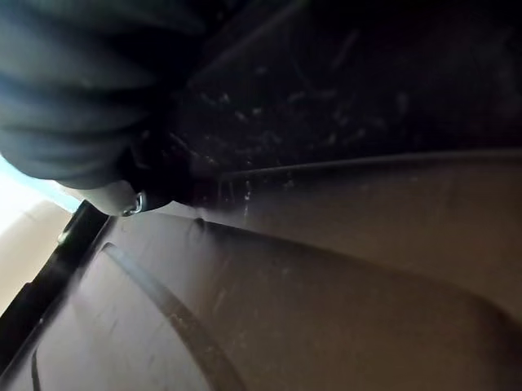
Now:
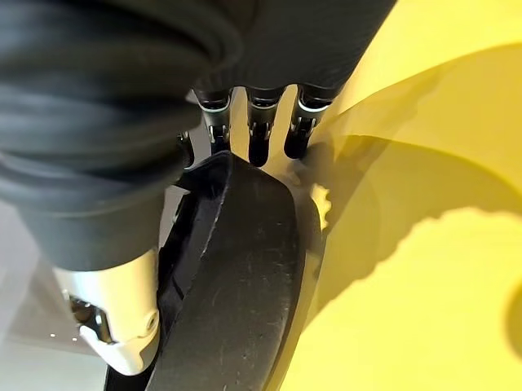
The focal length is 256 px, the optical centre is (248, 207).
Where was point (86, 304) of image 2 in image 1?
moved
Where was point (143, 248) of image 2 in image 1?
on the gripper
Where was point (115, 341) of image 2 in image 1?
moved
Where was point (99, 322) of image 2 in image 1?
moved
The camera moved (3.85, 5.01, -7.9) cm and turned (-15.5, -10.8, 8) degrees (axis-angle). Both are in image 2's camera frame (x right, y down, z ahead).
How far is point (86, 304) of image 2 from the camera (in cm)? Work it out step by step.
Match in image 1: it moved, so can't triangulate
Estimated depth ≈ 7.2 cm
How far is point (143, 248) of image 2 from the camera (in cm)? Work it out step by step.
Match in image 1: it moves with the camera, so can't triangulate
Estimated depth ≈ 6.9 cm
